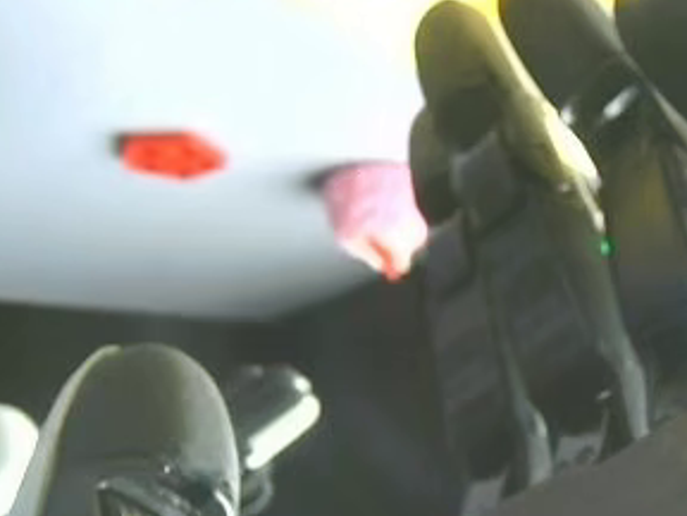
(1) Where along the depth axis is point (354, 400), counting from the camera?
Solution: 69.8 centimeters
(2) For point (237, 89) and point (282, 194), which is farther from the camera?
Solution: point (282, 194)
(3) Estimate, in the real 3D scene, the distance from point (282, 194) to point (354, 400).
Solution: 26.2 centimeters
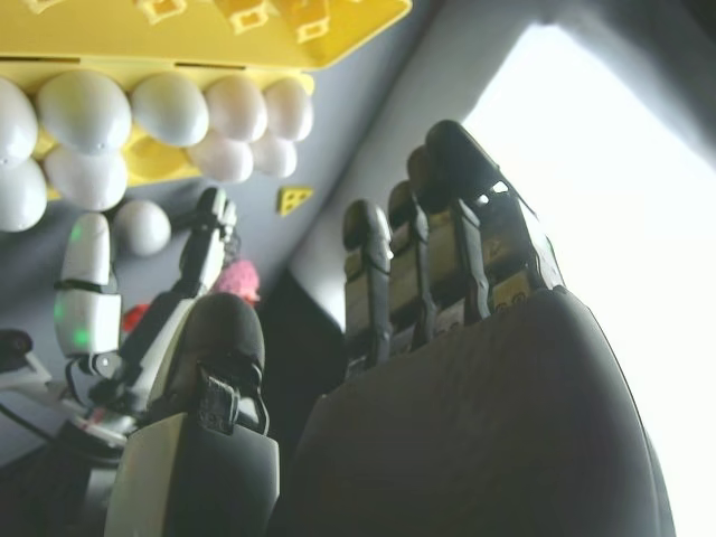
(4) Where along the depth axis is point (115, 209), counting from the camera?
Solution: 27.4 centimeters
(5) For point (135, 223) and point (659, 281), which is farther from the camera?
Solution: point (659, 281)
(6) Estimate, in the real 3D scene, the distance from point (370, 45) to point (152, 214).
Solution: 23.1 centimeters
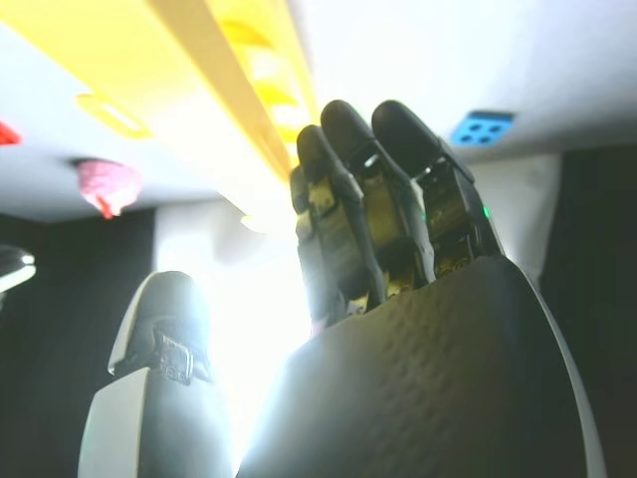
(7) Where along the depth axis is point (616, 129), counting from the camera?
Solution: 31.1 centimeters
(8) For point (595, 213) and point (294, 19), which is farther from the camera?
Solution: point (595, 213)
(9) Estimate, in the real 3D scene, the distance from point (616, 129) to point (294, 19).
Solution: 32.4 centimeters
